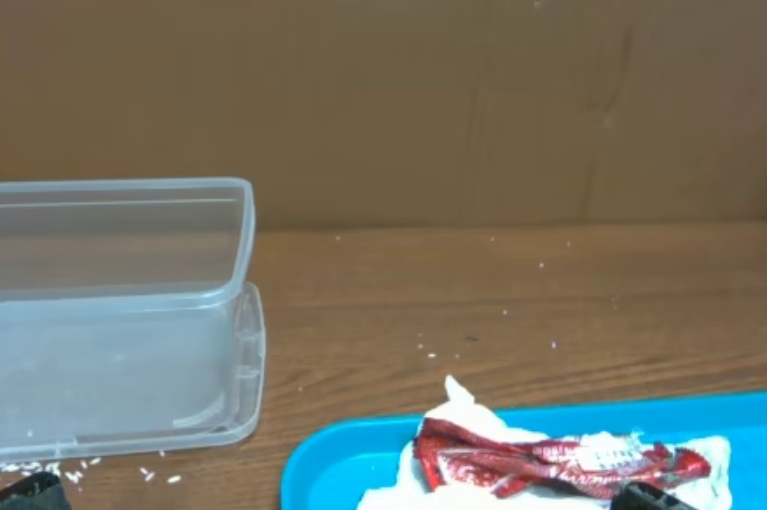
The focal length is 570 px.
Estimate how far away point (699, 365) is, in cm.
41.4
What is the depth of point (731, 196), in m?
0.644
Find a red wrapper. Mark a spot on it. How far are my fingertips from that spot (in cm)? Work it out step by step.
Where the fingertips would meet: at (338, 504), depth ~ 9.5 cm
Red wrapper: at (582, 465), depth ~ 28.3 cm
Ahead = object depth - fingertip depth = 28.3 - 9.5 = 18.8 cm
Right of the fingertips ~ 12.1 cm
Down from the fingertips ~ 4.7 cm
Total distance = sqrt(ahead**2 + right**2 + down**2) = sqrt(18.8**2 + 12.1**2 + 4.7**2) = 22.8 cm
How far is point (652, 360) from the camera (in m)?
0.417
